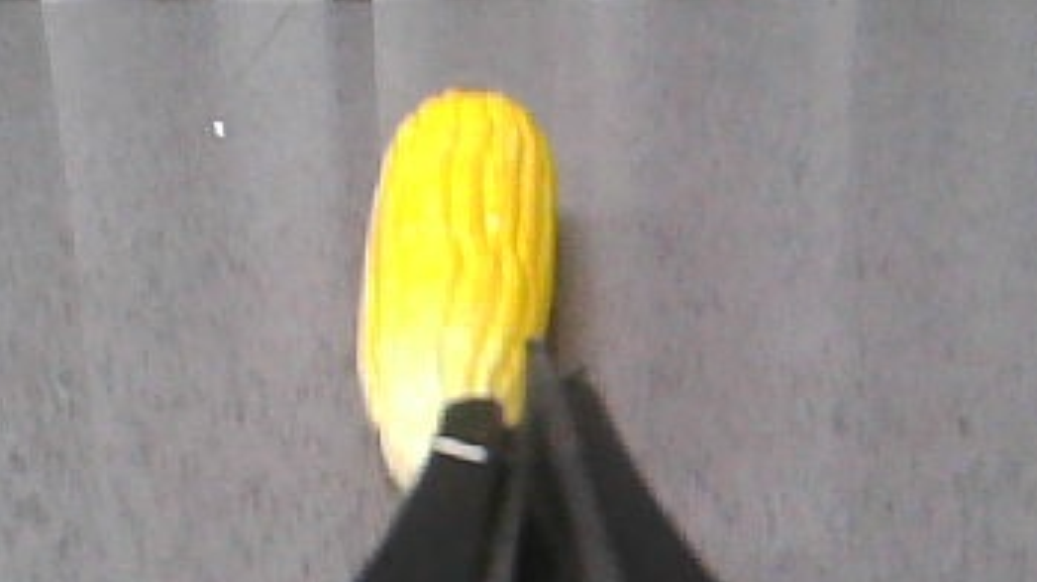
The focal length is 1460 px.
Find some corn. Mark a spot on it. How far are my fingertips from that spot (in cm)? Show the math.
Where the fingertips would meet: pixel (539, 503), depth: about 11.7 cm
Corn: pixel (462, 239), depth: about 35.4 cm
Forward = object depth - fingertip depth = 35.4 - 11.7 = 23.7 cm
Right of the fingertips: about -1.3 cm
Down from the fingertips: about 0.1 cm
Distance = sqrt(forward^2 + right^2 + down^2) = sqrt(23.7^2 + (-1.3)^2 + 0.1^2) = 23.7 cm
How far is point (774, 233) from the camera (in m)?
0.461
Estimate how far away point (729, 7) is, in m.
0.732
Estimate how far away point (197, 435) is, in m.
0.355
